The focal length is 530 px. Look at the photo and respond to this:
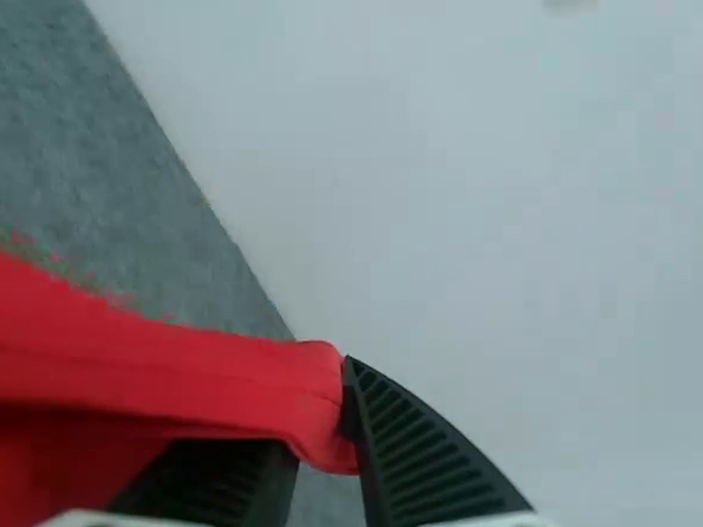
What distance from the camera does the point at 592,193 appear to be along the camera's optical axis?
0.427m

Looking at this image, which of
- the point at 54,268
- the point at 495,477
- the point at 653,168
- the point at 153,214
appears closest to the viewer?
the point at 495,477

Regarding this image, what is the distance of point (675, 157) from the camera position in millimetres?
399

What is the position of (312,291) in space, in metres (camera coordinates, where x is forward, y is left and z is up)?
(0.556, 0.041, -0.029)

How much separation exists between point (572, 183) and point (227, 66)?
30.3 cm

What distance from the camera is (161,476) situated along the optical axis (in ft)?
0.288

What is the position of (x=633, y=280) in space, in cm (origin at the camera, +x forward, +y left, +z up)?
(45.7, -24.4, -1.5)

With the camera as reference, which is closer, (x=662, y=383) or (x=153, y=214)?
(x=153, y=214)

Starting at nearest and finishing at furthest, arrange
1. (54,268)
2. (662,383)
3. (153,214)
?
(54,268), (153,214), (662,383)

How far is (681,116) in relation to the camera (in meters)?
0.383

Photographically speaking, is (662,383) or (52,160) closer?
(52,160)

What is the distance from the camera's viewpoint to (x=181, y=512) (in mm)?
80

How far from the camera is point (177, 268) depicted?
0.463 meters

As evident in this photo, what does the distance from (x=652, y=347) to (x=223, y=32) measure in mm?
469

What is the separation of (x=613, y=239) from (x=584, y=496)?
334mm

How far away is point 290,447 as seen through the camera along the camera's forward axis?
0.347 feet

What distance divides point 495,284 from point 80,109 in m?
0.377

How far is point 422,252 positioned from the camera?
1.622 ft

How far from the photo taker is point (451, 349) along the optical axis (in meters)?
0.544

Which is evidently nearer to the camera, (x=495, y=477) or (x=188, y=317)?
(x=495, y=477)

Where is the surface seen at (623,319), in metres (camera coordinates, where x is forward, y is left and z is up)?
(0.479, -0.246, -0.051)

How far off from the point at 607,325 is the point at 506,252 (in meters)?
0.119

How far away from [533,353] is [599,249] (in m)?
0.126
